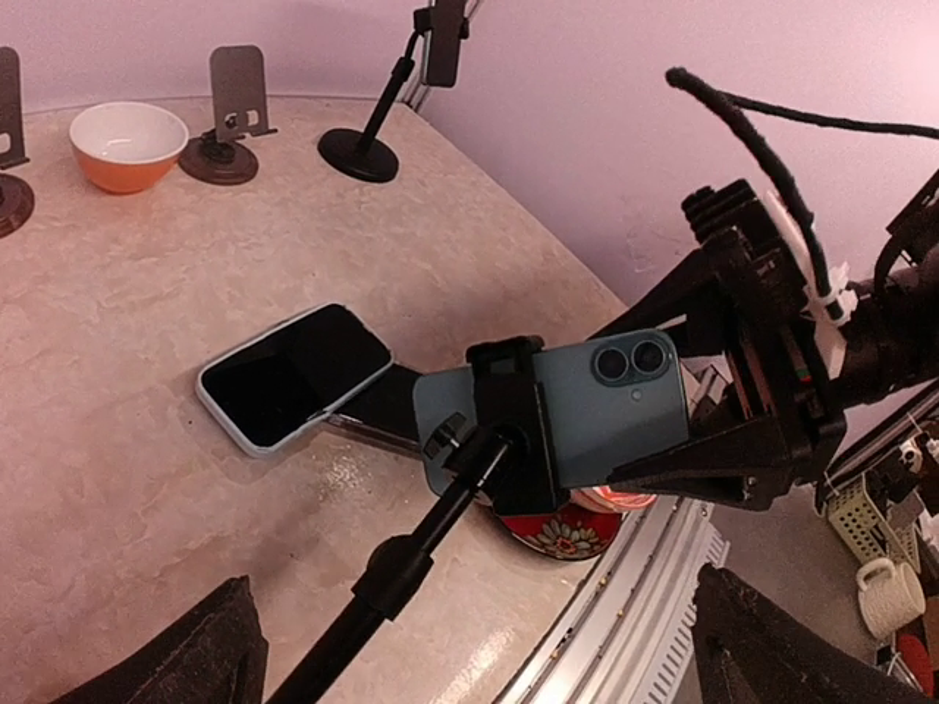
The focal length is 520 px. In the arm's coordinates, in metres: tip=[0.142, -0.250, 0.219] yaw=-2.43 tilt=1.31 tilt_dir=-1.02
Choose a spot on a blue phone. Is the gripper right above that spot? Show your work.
Blue phone: pixel (611, 418)
Spot straight below the gripper: (279, 701)
Offset right in the picture ~ 0.073 m
Offset up in the picture ~ 0.090 m
Picture right, in the arm's axes = (cos(yaw), sin(yaw)) = (cos(-2.43), sin(-2.43)) = (-0.757, -0.653)
Picture up, in the arm's axes = (-sin(yaw), cos(yaw)) = (0.653, -0.757)
Move = offset right * picture right + offset up * picture up = 0.073 * (-0.757, -0.653) + 0.090 * (0.653, -0.757) = (0.004, -0.116) m
Goal = tip + move = (0.142, -0.250) + (0.004, -0.116) = (0.146, -0.366) m
Length of the move = sqrt(0.004**2 + (-0.116)**2) = 0.116 m
Lined up (within 0.02 m)? 0.116 >= 0.02, so no
